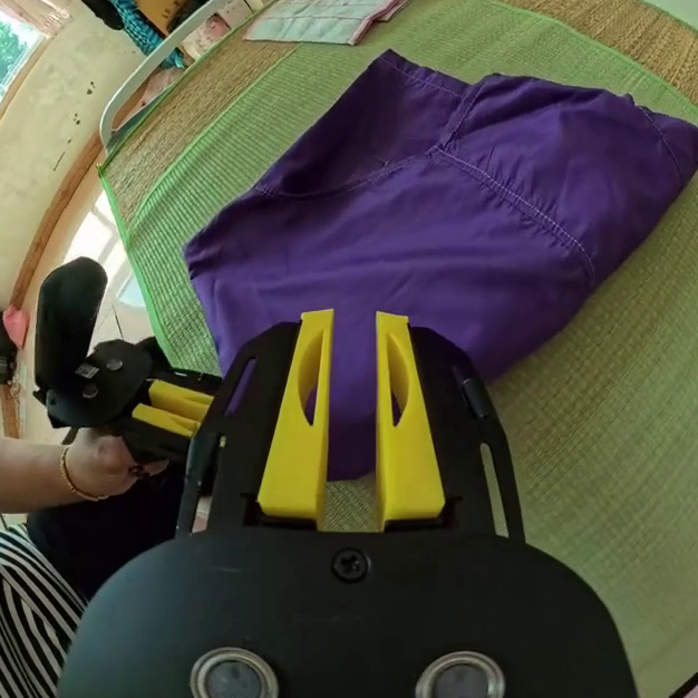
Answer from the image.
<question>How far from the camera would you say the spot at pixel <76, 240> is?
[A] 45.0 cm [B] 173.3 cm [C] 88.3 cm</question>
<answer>[B] 173.3 cm</answer>
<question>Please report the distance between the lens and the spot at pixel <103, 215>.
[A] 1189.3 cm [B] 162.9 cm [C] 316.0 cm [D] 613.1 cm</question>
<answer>[B] 162.9 cm</answer>
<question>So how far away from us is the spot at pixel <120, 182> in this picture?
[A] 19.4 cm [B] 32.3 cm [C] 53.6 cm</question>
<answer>[C] 53.6 cm</answer>
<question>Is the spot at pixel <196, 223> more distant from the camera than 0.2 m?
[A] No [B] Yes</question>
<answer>[B] Yes</answer>
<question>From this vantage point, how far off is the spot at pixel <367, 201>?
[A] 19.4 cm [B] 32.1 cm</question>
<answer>[B] 32.1 cm</answer>
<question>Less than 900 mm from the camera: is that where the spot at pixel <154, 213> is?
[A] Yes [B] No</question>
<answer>[A] Yes</answer>
